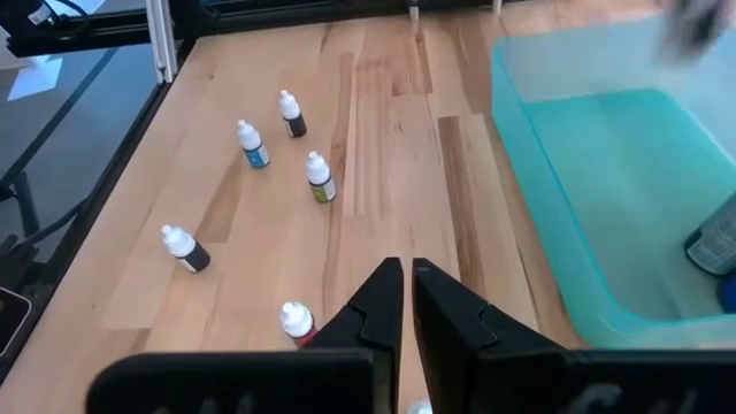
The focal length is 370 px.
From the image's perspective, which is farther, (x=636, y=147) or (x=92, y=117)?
(x=92, y=117)

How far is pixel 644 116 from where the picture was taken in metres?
0.336

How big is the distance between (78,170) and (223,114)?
15.3 cm

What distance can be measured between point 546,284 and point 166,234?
0.864 feet

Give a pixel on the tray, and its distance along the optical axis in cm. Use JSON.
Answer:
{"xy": [622, 173], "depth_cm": 30.2}

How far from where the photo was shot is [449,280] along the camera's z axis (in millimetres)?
88

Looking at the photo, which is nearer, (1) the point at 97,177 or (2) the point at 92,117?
(1) the point at 97,177

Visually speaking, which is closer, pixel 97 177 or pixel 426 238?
pixel 426 238

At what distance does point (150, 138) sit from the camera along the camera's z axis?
0.395 metres

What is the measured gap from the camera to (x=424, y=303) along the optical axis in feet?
0.276

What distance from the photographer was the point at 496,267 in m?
0.264

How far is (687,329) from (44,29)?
0.777 meters

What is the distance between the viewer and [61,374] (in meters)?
0.250

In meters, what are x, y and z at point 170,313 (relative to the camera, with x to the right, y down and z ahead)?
(-0.147, 0.076, 0.269)

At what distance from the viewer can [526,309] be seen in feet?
0.798

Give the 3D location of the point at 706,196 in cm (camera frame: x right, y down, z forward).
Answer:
(25.1, -1.0, 28.0)

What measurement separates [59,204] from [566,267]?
0.431 metres

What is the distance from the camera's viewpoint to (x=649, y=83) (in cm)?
35.3
